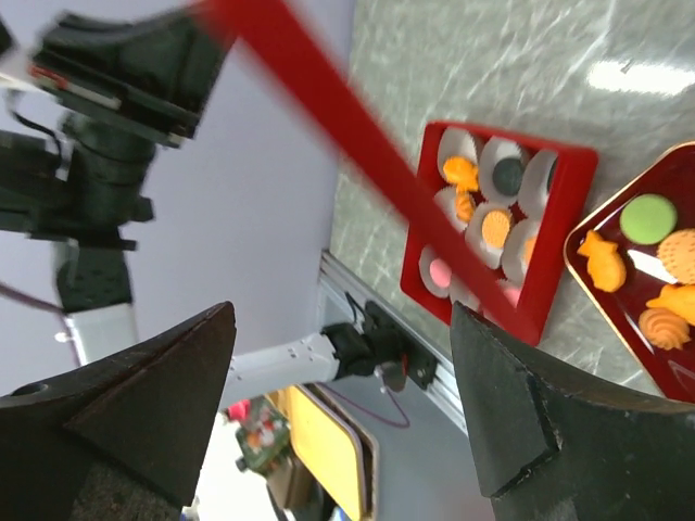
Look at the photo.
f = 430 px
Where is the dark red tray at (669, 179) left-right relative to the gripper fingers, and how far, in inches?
Something like 11.2 inches right.
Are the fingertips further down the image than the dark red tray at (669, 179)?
Yes.
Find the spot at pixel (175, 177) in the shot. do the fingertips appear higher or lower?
The fingertips are lower in the shot.
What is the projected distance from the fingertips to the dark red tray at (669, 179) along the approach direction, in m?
Approximately 0.217 metres.
